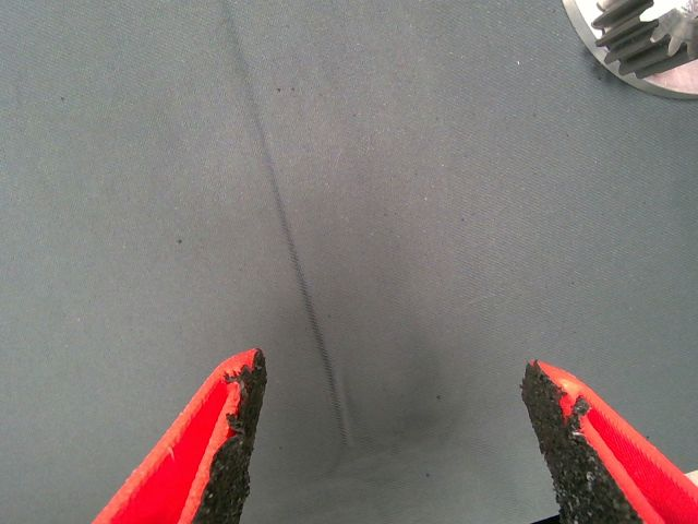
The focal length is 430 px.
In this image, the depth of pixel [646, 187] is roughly 0.189 m.
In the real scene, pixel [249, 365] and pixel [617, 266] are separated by 0.178 m, point to point.
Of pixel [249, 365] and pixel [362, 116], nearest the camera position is pixel [249, 365].
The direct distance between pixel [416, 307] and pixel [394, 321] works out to 0.011 m.
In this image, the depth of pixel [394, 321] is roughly 0.184 m.
